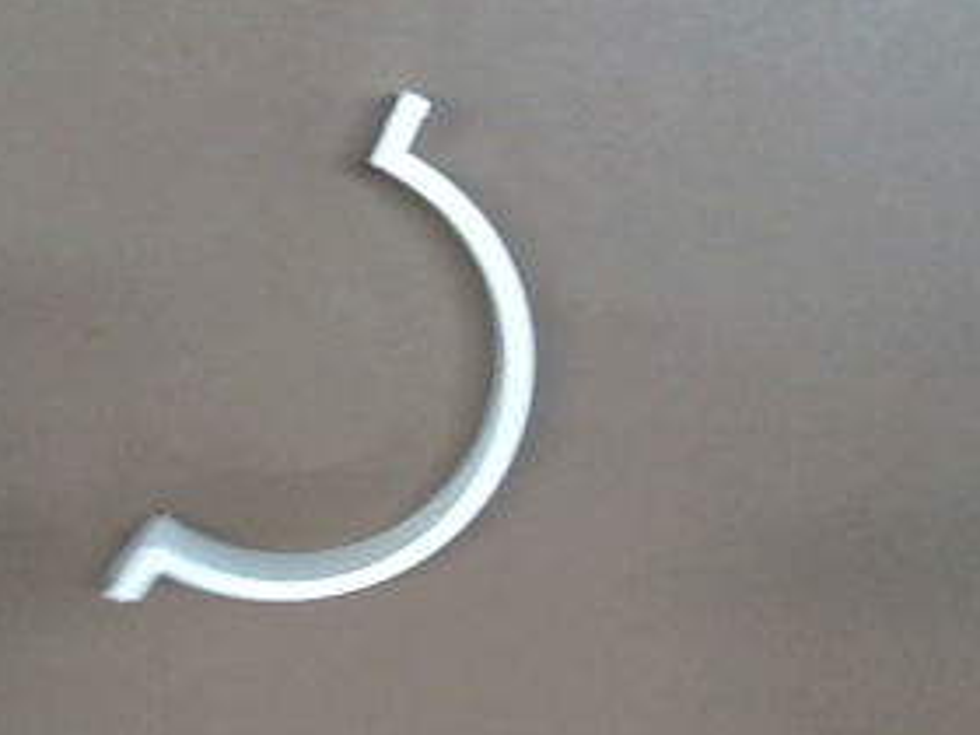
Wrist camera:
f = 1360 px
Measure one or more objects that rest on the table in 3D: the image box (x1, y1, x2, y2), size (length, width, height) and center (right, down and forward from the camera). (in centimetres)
1. white curved plastic part: [105, 91, 536, 602]; [19.1, 9.5, 1.8]; [-3.9, 1.4, 45.8] cm

